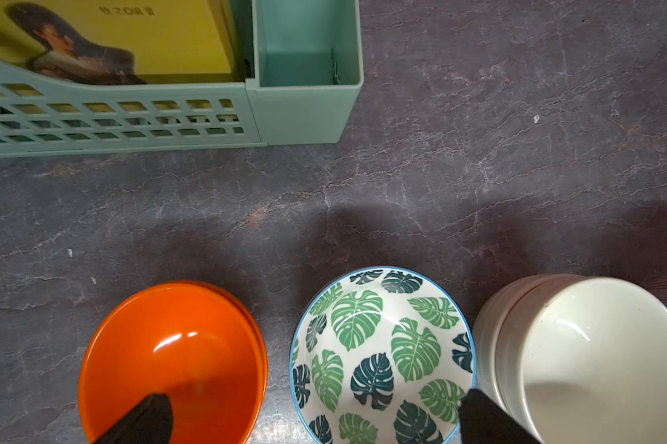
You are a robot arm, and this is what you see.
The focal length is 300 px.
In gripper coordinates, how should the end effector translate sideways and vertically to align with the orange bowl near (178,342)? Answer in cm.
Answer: 9.9 to the left; 7.7 down
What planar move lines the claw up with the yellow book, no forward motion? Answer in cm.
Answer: 10.9 to the left; 10.7 up
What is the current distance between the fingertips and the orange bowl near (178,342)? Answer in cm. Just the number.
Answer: 16.2
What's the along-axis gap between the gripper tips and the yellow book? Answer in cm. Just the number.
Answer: 11.3
